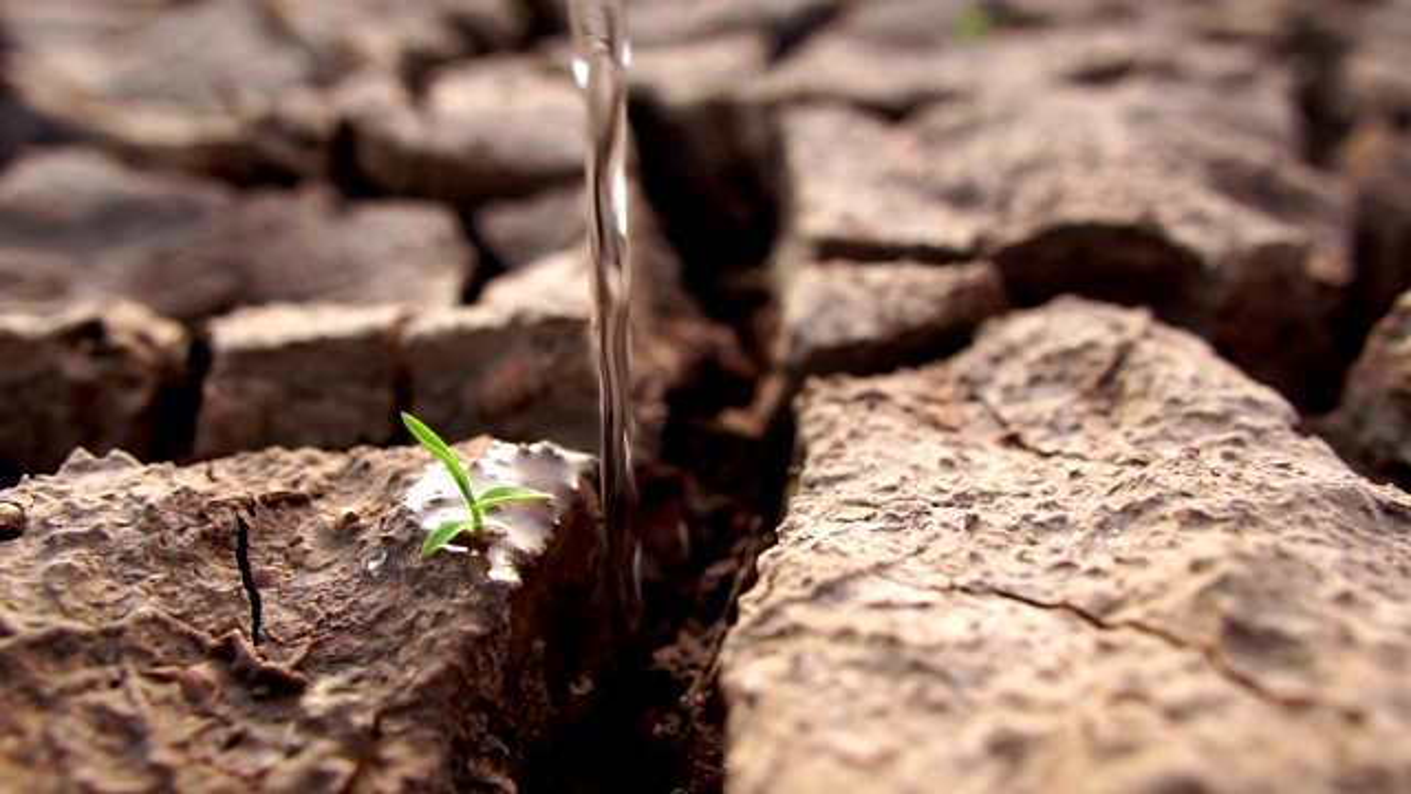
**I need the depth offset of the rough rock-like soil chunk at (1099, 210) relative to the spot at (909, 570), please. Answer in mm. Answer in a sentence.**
The rough rock-like soil chunk at (1099, 210) is farther from the camera than the spot at (909, 570) by 115 millimetres.

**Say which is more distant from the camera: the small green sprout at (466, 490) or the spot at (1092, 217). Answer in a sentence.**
From the camera's viewpoint, the farther of the small green sprout at (466, 490) and the spot at (1092, 217) is the spot at (1092, 217).

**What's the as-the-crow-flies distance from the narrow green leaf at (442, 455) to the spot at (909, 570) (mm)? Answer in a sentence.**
As the crow flies, the narrow green leaf at (442, 455) to the spot at (909, 570) is 73 millimetres.

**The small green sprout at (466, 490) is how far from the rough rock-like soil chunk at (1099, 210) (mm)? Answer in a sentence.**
The 3D distance between the rough rock-like soil chunk at (1099, 210) and the small green sprout at (466, 490) comes to 166 millimetres.

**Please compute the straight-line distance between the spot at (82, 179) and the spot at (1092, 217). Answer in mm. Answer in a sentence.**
The direct distance between the spot at (82, 179) and the spot at (1092, 217) works out to 251 millimetres.

